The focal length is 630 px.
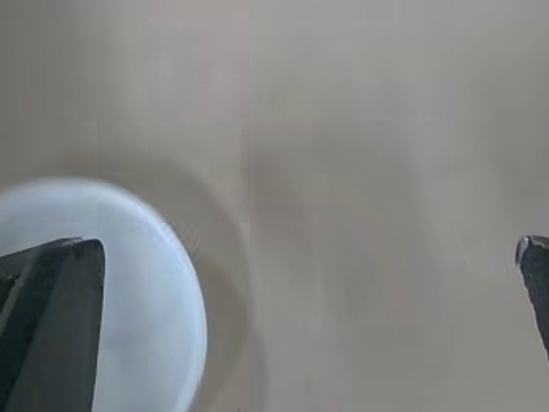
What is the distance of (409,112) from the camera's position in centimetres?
14.1

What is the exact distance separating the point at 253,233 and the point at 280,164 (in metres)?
0.017

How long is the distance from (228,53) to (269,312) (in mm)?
61

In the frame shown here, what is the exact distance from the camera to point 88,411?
90 millimetres

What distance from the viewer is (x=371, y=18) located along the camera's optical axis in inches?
5.81

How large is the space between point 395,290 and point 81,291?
0.067 m

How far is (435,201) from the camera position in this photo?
135mm

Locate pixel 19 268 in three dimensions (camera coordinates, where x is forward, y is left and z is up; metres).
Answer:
(0.078, 0.032, -0.008)

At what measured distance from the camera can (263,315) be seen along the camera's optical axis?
128 millimetres

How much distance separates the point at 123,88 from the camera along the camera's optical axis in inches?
5.63

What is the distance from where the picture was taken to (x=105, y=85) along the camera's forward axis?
0.469 ft

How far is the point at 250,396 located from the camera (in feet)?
0.403

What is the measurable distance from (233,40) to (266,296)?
0.199 feet

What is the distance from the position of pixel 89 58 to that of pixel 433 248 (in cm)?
8.9

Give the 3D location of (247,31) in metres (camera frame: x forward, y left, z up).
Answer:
(0.147, 0.007, 0.041)

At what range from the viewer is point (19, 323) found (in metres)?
0.067

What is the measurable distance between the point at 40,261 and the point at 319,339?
6.5 cm

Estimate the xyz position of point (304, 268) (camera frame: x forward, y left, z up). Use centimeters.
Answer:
(13.2, -0.6, -1.3)
